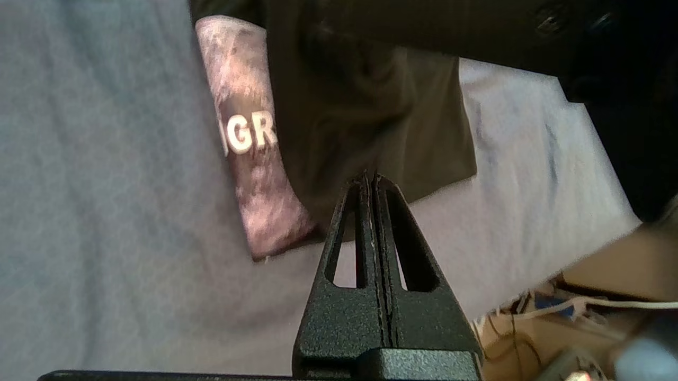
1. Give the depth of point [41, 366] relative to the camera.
around 0.156 m
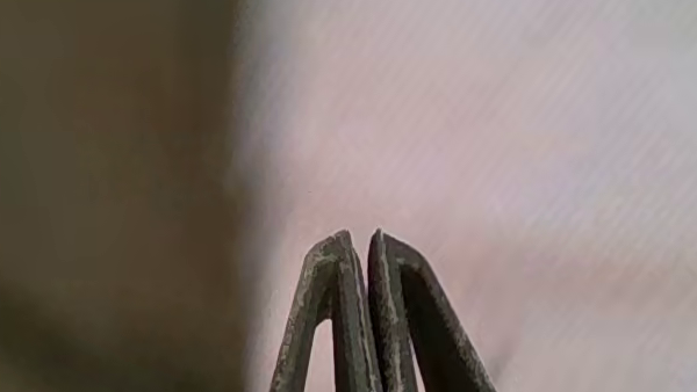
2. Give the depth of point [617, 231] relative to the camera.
around 0.174 m
